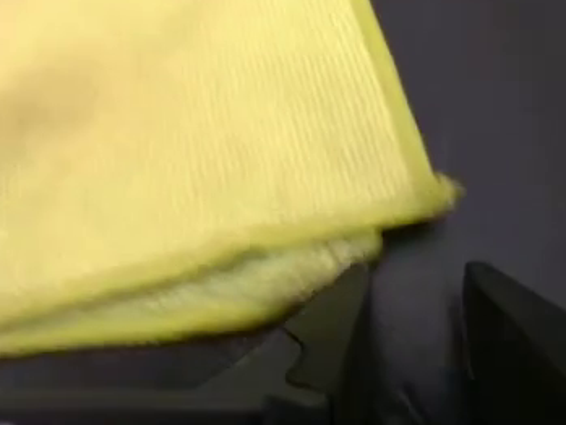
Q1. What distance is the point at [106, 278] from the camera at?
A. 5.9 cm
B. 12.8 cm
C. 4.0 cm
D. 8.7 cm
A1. B

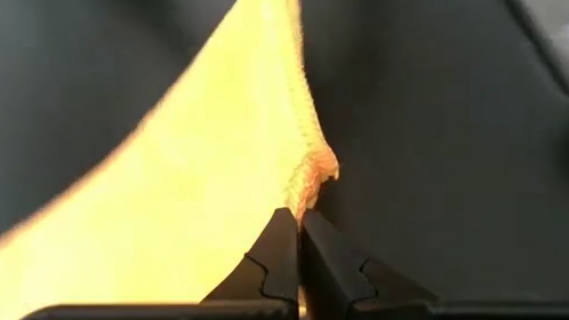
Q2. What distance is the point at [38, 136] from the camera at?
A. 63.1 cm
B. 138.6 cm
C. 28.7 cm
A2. C

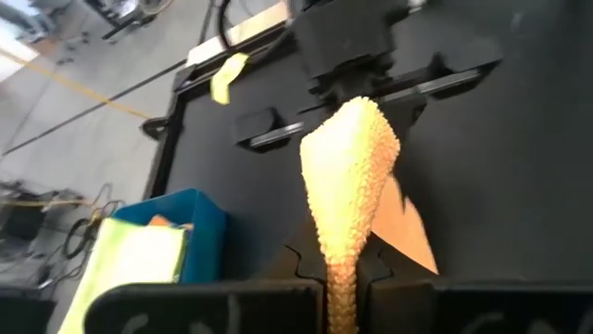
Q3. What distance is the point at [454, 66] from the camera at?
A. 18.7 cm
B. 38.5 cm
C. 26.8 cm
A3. A

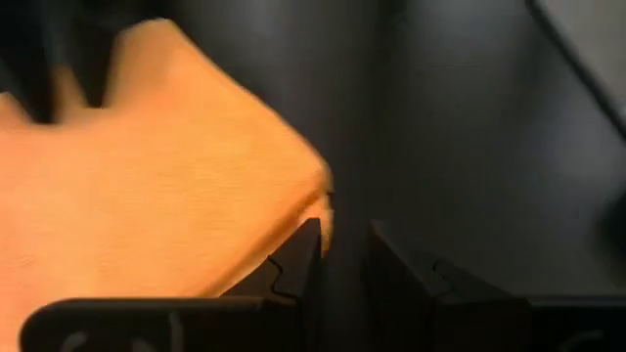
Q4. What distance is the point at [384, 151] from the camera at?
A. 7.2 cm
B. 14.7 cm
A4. B

